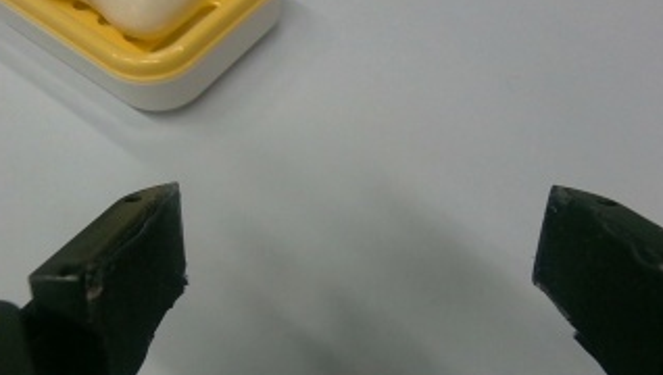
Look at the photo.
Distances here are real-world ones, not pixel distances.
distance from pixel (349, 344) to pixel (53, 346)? Best guess: 4.5 inches.
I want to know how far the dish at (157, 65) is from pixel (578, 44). Close to 8.5 inches.
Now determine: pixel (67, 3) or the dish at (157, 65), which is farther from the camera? Pixel (67, 3) sits farther back.
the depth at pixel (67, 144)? The depth is 7.4 inches.
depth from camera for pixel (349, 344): Roughly 6.4 inches from the viewpoint.
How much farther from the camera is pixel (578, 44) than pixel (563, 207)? Just about 6.4 inches.
